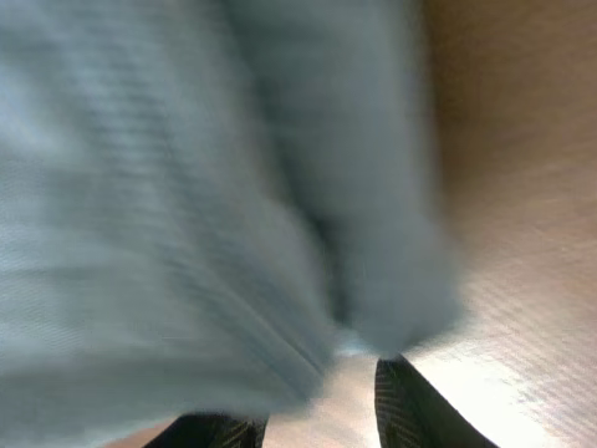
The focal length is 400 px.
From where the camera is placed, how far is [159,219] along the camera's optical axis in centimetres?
10.8

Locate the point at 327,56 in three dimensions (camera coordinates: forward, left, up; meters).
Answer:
(0.087, -0.006, 0.036)

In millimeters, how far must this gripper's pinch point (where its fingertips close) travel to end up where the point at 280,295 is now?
21

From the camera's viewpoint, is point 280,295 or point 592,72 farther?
point 280,295

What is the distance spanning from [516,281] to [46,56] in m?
0.124

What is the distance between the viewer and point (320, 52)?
8.7cm

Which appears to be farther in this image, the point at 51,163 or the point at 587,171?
the point at 51,163

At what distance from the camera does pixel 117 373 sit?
0.127 meters

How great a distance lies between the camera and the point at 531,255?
92 mm

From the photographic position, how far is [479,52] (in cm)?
8.2

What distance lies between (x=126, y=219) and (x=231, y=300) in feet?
0.117

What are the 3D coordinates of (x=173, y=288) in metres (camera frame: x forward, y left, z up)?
(0.114, 0.034, -0.018)

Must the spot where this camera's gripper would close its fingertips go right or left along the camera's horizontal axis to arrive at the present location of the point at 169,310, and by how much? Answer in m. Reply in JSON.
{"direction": "left", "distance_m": 0.041}

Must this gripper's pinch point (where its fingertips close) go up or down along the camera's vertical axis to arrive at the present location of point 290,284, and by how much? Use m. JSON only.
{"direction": "up", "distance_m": 0.019}

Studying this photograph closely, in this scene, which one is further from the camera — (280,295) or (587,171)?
(280,295)

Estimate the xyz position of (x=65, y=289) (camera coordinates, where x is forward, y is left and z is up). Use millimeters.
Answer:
(122, 69, -19)

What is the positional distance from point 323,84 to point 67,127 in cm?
6.6

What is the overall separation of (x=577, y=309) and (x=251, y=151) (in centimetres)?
8.7

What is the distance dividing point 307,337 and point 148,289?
1.85 inches

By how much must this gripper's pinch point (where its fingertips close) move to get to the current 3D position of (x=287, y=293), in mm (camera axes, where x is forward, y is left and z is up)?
(9, 7, 17)

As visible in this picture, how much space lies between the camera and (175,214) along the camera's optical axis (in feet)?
0.348

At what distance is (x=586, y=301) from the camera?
0.304ft

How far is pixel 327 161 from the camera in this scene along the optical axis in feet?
0.310

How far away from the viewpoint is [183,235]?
0.352 feet

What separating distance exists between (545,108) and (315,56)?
5.1 centimetres
